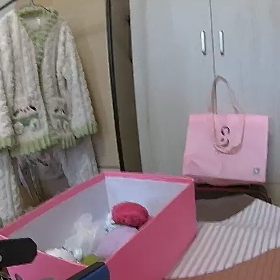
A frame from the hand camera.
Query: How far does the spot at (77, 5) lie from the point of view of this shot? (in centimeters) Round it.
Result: 144 cm.
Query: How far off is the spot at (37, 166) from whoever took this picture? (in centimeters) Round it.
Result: 170 cm.
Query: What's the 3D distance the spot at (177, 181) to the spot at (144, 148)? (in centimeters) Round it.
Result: 79 cm.
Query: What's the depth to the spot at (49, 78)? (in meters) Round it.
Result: 1.28 m.
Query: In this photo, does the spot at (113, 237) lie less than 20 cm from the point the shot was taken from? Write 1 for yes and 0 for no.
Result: 0
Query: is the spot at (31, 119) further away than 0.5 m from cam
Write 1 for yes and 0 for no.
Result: 1
